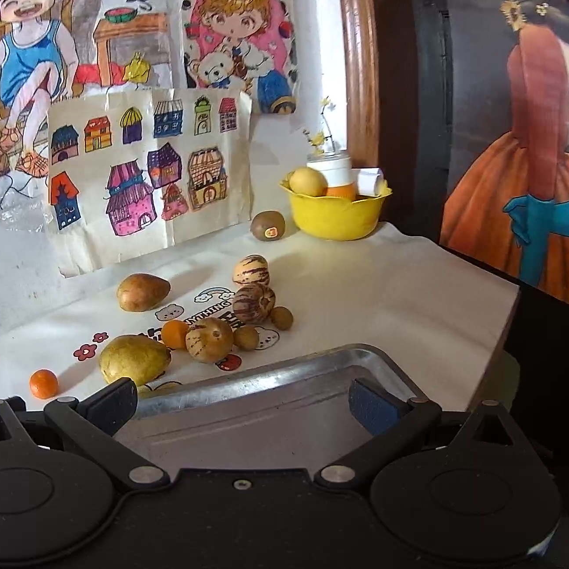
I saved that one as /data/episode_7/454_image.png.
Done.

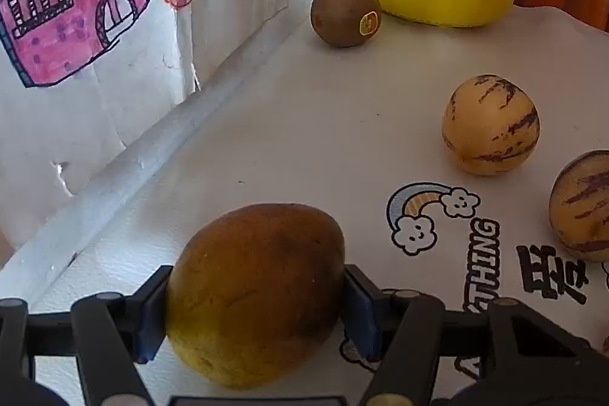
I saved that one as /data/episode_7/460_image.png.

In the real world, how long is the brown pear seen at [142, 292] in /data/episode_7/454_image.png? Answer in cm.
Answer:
7.3cm
